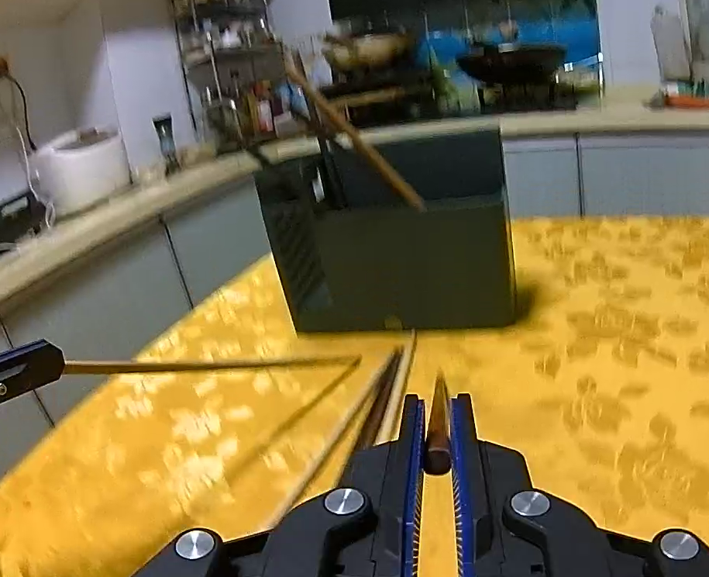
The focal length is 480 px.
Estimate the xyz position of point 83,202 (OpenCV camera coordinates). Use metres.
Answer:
(-0.719, -0.221, 1.091)

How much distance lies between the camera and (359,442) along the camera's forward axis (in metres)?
0.300

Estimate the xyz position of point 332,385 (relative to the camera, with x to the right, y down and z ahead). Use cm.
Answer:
(-1.8, 7.5, 37.1)

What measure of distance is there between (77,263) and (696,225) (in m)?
0.997

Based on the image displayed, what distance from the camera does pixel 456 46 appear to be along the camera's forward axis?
147.0 centimetres

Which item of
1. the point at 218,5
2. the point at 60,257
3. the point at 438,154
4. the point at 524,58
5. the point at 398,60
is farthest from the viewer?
the point at 218,5

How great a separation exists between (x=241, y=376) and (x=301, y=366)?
58 mm

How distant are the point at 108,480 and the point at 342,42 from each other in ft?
4.052

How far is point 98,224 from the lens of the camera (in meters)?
0.809

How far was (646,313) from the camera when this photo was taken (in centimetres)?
35.2

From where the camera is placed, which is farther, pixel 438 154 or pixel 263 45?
pixel 263 45

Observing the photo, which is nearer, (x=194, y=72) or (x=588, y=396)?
(x=588, y=396)

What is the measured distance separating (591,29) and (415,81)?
619 mm

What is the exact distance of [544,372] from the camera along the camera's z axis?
12.65 inches

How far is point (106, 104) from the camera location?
123.8cm

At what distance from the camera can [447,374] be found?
35.1 centimetres

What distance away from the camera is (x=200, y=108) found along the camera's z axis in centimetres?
150.0

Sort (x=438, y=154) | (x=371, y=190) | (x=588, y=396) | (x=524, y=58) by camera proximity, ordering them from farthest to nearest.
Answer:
(x=524, y=58) > (x=371, y=190) > (x=438, y=154) > (x=588, y=396)

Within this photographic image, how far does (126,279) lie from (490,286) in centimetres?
76.4

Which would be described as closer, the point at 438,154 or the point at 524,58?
the point at 438,154

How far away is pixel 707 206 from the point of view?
86.1cm

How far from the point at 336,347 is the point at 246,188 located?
2.930ft

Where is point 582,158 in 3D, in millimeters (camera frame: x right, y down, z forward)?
(503, -298, 959)
